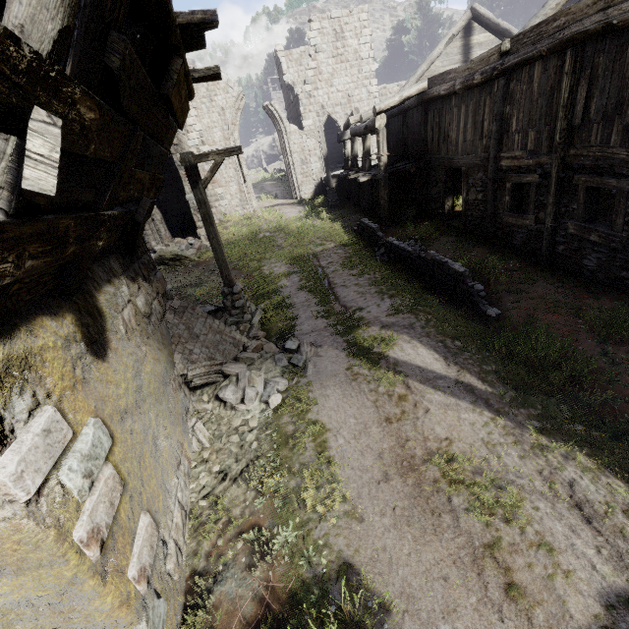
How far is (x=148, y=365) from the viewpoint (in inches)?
197

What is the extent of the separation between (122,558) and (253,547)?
1761 millimetres

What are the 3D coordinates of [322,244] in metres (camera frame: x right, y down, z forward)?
(0.39, -3.26, 14.59)

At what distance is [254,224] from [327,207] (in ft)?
16.7

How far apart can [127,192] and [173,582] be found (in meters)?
4.97

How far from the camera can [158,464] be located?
4.27m

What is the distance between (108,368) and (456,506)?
4649 millimetres

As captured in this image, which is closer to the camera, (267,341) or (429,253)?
(267,341)

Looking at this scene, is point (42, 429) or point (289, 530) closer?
point (42, 429)

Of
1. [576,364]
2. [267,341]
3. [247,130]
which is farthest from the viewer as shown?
[247,130]

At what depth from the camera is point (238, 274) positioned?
44.9ft

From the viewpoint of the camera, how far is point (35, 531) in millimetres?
2236

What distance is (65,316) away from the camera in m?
3.26

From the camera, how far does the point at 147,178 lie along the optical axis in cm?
529

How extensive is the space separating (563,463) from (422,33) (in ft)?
213

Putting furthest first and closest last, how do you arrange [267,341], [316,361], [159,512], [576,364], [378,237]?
[378,237], [267,341], [316,361], [576,364], [159,512]

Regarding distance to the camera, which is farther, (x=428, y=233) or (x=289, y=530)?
(x=428, y=233)

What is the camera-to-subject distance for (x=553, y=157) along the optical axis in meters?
8.20

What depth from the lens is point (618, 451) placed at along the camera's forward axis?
4.24m

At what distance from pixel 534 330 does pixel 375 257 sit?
22.4 feet

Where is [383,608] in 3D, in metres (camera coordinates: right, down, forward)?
(0.72, 3.05, 3.26)

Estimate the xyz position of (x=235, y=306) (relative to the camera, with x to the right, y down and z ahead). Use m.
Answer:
(-2.31, -0.24, 9.16)

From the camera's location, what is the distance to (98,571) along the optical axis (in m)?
2.61
